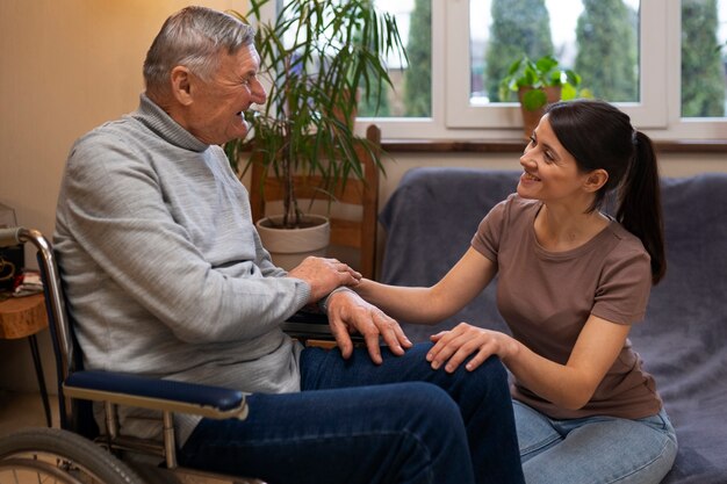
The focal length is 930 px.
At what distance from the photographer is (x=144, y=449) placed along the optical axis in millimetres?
1483

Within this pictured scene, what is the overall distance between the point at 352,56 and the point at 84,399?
5.22ft

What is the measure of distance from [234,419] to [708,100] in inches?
90.1

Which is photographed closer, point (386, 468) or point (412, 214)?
point (386, 468)

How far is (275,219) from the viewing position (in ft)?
9.75

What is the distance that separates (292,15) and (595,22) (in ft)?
3.40

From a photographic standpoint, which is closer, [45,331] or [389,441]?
[389,441]

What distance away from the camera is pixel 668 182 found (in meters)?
2.73

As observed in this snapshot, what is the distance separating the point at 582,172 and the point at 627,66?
1551 millimetres

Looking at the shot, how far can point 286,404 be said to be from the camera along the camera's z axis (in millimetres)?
1497

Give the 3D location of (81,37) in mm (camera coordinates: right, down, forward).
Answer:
(-898, -652, 2953)

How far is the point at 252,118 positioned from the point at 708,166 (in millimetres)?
1440

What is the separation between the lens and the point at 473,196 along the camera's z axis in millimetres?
2807

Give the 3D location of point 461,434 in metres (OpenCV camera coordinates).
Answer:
(0.15, 0.29, 1.41)

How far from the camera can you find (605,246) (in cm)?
179

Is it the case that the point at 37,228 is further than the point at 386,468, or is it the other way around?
the point at 37,228

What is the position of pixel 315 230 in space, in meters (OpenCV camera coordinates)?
(-0.15, -0.04, 2.81)

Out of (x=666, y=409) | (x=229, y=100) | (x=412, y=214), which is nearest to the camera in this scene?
(x=229, y=100)

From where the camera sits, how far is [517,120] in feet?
10.6

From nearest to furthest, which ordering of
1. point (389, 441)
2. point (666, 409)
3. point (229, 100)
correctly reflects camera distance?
point (389, 441) → point (229, 100) → point (666, 409)

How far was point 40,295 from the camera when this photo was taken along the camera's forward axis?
278cm

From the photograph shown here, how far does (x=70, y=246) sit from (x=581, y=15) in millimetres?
2195

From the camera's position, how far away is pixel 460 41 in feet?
10.5
